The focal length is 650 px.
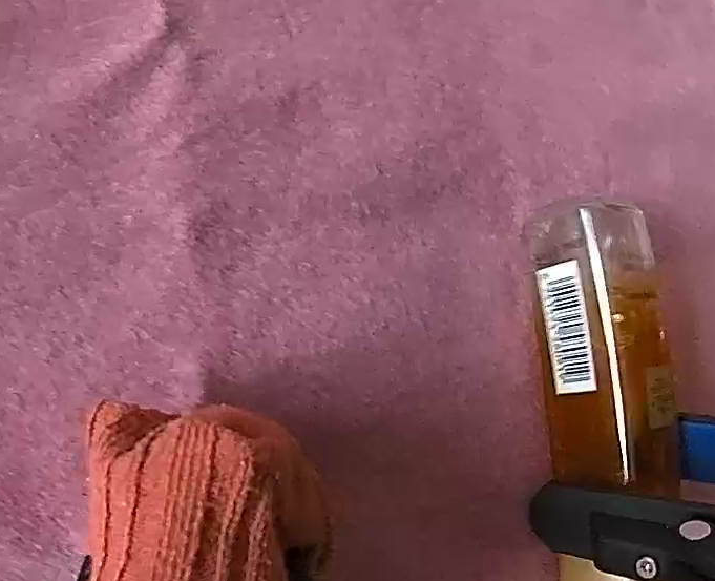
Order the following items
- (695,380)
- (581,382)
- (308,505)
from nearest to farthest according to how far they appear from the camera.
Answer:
(308,505), (581,382), (695,380)

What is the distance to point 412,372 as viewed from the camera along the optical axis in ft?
0.467

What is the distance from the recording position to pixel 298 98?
144 mm

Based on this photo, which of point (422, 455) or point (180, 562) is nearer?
point (180, 562)

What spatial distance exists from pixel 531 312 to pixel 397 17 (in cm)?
8.5

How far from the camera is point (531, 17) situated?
197mm

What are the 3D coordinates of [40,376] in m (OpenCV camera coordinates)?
(-0.057, 0.015, 0.106)

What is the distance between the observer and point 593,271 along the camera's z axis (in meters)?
0.153

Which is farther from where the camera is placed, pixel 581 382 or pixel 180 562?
pixel 581 382

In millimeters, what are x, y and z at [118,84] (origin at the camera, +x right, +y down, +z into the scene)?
(-47, -45, 125)

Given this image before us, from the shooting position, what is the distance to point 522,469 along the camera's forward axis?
0.153 meters

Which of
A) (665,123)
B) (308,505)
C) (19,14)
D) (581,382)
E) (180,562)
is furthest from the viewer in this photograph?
(665,123)

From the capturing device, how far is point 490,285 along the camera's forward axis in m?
0.159

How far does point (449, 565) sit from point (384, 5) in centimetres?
14.2

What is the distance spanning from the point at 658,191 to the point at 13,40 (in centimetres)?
19.8

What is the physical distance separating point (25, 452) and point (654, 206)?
0.658 feet

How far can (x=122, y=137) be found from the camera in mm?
123

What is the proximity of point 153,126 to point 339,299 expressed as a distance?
0.174 feet

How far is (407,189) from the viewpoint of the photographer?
153mm

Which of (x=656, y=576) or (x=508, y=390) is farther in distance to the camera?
(x=508, y=390)

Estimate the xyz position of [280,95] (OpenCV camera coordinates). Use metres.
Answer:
(-0.015, -0.045, 0.142)

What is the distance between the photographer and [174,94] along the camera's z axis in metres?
0.131

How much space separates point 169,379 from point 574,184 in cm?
13.1
